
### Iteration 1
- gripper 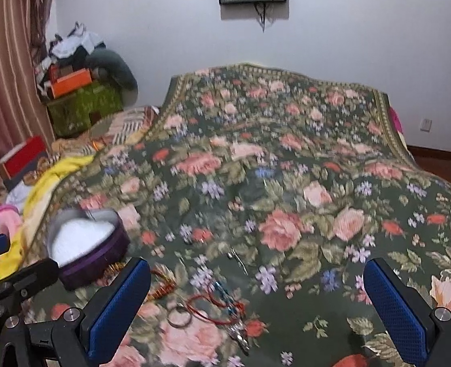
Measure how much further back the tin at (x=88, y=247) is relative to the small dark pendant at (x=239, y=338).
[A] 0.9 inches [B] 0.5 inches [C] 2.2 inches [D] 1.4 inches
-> C
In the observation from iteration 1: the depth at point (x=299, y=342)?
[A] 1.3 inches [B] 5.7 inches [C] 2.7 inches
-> B

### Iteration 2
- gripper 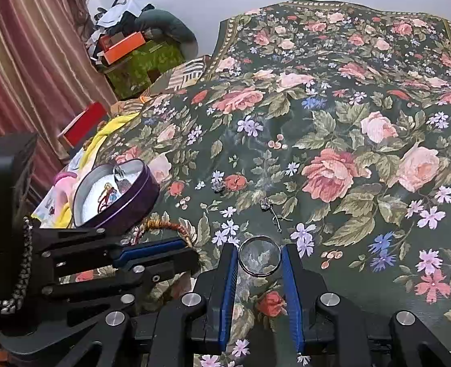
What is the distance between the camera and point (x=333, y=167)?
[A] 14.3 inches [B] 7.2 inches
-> B
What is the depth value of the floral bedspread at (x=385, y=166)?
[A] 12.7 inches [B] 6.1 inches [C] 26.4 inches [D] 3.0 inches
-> B

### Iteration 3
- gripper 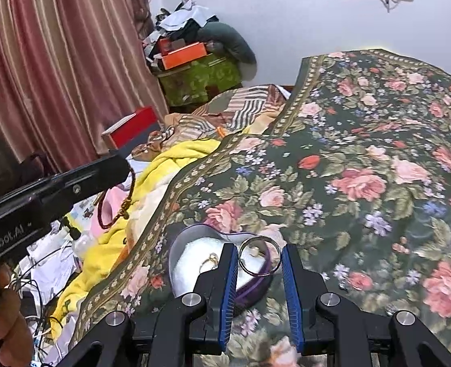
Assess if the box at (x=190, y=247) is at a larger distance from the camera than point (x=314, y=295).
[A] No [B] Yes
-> B
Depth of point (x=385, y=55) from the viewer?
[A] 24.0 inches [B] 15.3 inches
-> A

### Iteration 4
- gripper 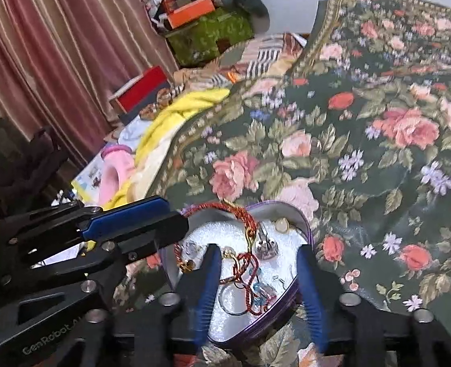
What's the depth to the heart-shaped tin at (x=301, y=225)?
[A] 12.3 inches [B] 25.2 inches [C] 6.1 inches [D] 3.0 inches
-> C
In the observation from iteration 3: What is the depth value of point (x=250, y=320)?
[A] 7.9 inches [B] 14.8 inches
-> A
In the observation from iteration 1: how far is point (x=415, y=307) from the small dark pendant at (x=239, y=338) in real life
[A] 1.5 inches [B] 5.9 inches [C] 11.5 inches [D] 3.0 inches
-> B
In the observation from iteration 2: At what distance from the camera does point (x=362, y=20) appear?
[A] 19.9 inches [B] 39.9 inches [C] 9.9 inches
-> A
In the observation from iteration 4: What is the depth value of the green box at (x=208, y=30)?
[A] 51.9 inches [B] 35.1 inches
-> A
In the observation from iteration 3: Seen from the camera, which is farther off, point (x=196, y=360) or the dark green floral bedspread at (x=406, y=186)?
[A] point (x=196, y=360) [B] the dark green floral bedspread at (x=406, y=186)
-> B
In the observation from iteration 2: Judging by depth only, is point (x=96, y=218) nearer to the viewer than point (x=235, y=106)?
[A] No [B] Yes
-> B
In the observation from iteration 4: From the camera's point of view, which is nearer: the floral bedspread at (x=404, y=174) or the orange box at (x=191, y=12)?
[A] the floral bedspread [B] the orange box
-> A
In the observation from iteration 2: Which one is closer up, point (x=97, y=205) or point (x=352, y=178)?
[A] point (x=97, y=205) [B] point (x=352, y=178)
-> B
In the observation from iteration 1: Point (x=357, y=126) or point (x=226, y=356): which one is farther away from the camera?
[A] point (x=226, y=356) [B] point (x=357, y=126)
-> B
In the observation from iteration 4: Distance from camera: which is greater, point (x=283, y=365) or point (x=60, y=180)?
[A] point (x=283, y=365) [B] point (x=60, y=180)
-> B
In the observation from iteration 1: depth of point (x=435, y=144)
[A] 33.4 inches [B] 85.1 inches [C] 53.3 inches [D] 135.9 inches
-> C
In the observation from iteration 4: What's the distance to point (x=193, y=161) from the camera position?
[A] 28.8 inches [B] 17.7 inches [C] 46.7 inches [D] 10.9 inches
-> D
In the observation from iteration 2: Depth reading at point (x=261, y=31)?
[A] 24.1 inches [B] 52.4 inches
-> A
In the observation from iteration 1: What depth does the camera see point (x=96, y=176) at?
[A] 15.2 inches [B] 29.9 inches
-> A
